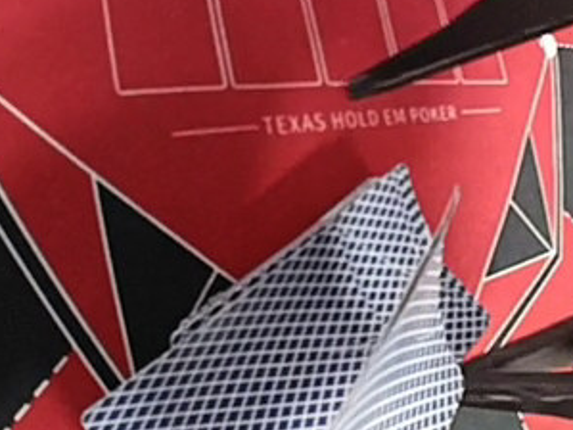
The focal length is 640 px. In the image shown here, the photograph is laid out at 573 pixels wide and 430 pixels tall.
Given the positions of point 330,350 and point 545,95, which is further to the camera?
point 545,95

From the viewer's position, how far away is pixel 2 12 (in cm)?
14.9

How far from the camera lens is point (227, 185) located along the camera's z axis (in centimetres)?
18.2

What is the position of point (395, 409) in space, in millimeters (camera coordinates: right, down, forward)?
(24, 43, 137)

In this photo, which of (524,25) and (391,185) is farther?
(391,185)

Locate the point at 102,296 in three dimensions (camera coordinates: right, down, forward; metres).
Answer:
(-0.046, 0.021, 0.157)

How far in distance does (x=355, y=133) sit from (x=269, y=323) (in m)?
0.083

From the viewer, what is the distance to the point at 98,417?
132 millimetres

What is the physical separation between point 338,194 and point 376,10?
0.076 meters

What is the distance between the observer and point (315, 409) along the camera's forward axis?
0.519 feet

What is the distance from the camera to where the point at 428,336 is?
0.156 metres

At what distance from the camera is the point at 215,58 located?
0.186m

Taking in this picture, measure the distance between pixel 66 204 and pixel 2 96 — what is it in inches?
1.23

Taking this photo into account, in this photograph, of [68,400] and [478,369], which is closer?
[68,400]

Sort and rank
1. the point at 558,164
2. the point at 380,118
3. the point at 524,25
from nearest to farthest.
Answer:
the point at 524,25 < the point at 380,118 < the point at 558,164

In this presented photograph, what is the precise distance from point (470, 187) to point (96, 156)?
0.491 ft

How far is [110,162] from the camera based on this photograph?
163 millimetres

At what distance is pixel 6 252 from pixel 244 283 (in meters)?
0.058

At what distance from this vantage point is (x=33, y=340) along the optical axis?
144 mm

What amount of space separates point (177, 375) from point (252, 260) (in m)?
0.051

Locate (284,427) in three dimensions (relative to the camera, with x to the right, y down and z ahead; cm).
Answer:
(-0.1, 5.2, 15.3)

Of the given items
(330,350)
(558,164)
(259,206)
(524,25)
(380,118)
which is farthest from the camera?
(558,164)

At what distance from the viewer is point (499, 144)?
0.264m
